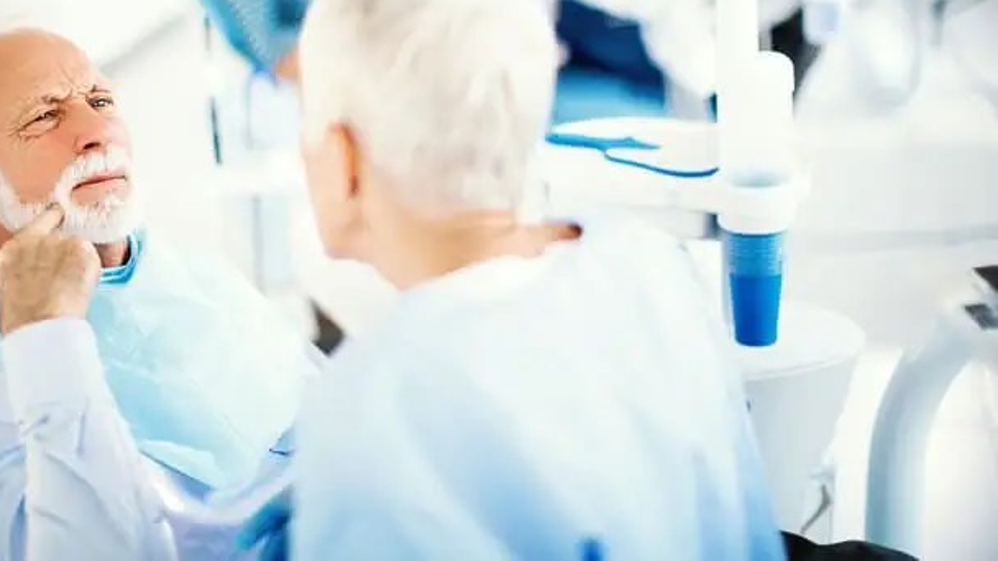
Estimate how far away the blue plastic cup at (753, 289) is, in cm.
274.1
